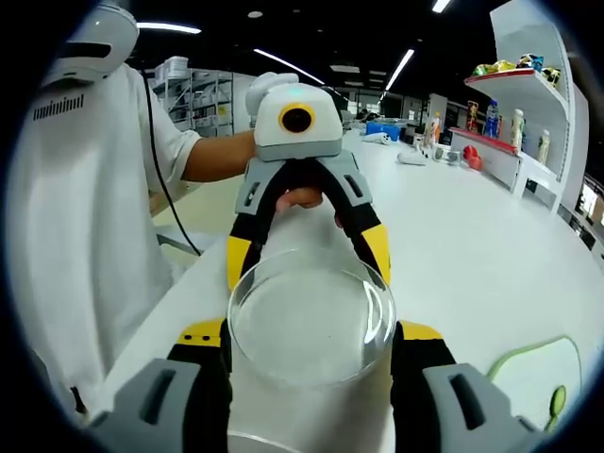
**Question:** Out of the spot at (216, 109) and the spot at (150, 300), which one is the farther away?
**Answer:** the spot at (216, 109)

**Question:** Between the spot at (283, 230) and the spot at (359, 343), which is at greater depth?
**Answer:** the spot at (283, 230)

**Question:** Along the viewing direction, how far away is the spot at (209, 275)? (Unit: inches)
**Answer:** 6.1 inches

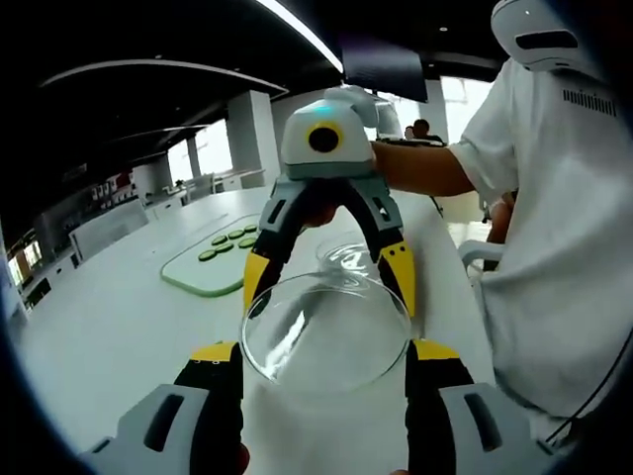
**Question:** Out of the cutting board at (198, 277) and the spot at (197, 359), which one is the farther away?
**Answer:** the cutting board at (198, 277)

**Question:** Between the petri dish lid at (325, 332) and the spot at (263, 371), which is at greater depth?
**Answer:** the petri dish lid at (325, 332)

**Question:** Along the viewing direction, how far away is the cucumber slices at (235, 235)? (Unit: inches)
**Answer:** 14.5 inches

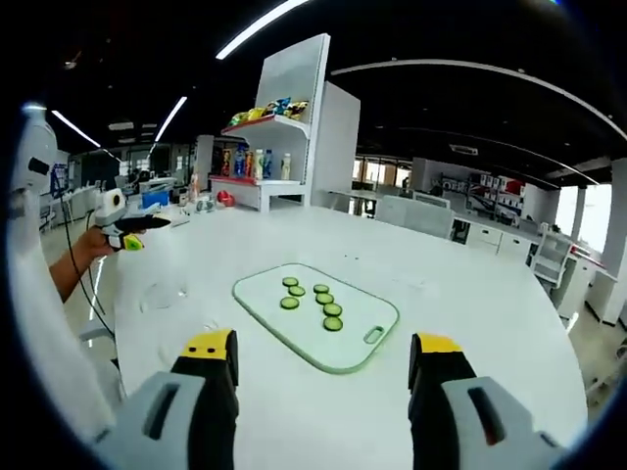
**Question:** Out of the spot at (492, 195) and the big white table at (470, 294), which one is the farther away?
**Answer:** the spot at (492, 195)

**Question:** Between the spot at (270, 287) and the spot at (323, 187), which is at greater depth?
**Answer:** the spot at (323, 187)

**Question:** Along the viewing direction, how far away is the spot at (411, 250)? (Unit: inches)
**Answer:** 28.1 inches

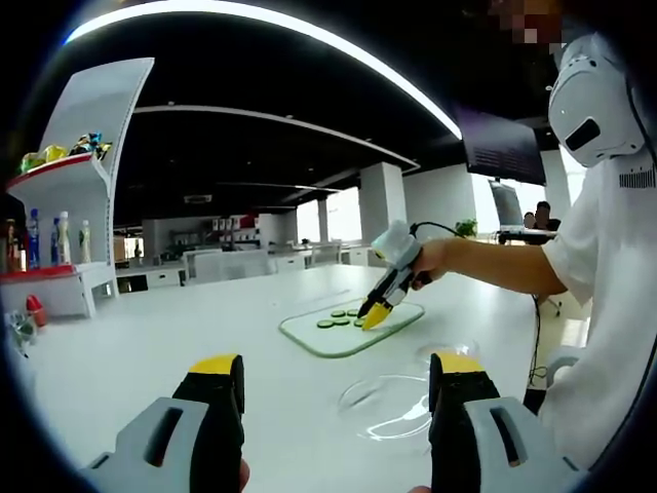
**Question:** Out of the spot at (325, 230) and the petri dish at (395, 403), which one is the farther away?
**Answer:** the spot at (325, 230)

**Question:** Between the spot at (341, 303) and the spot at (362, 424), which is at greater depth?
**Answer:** the spot at (341, 303)

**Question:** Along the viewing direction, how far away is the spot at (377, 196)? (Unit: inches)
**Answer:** 187.9 inches

